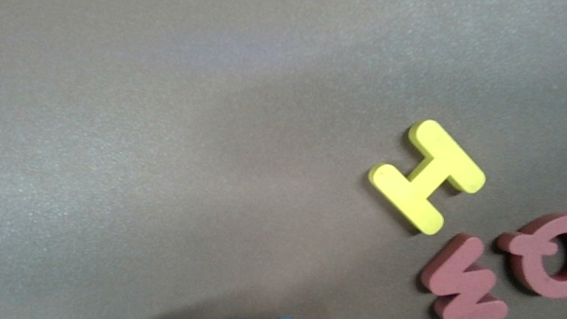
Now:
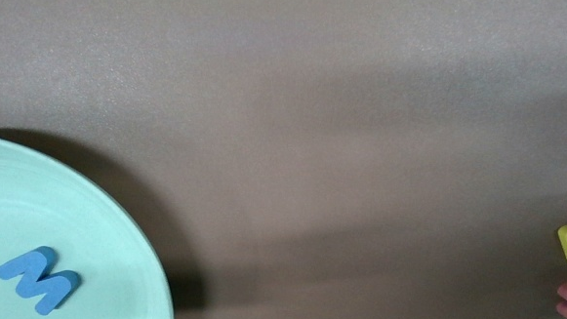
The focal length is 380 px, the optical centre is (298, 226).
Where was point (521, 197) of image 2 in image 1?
[270, 138]
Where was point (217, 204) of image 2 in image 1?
out of view
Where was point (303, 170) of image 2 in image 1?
out of view
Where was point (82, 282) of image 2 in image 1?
out of view
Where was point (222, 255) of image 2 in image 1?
out of view
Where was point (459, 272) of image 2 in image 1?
[224, 298]
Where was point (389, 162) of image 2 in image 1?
[4, 146]
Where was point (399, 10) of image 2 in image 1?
out of view
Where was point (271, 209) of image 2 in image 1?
out of view
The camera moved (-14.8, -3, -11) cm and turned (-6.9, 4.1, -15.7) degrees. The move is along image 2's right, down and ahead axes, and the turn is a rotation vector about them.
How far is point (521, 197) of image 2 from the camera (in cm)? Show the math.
Same point in image 1: (270, 138)
Lens distortion: small
Corrected for the turn = (270, 138) rotated by (6.9, -4.1, 15.7) degrees = (274, 80)
Disparity in x = 274 - 521 = -247 px
Pixels from centre = 274 - 298 = -24 px
Depth = (focal length * move right - pixels from centre * move ahead) / disparity = (380 * (-14.8) - (-24) * (-11)) / (-247) = (-5624 - 264) / (-247) = -5888 / (-247) = 23.8 cm
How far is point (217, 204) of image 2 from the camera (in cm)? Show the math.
Same point in image 1: out of view, so can't triangulate
Depth by eye: about 22.5 cm
